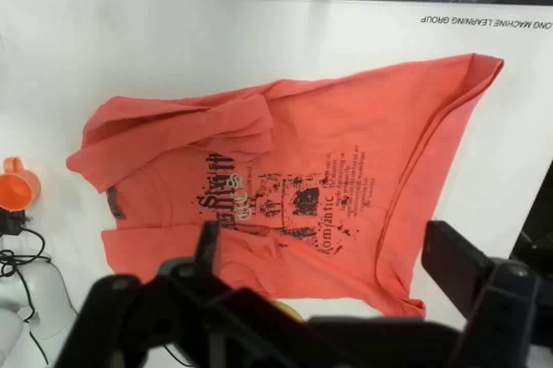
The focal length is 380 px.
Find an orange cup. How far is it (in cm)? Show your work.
Position in the image: (15, 185)
Opposite edges: (3, 208), (25, 169)
Size in pixels = √((25 − 3)² + (208 − 169)²) = 45 px
Real size ≈ 6.3 cm
Depth = focal length × real size ÷ size in pixels = 380 × 6.3 ÷ 45 = 53.2 cm
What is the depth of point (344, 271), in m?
0.588
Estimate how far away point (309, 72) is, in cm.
46.2
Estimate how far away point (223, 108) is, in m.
0.467
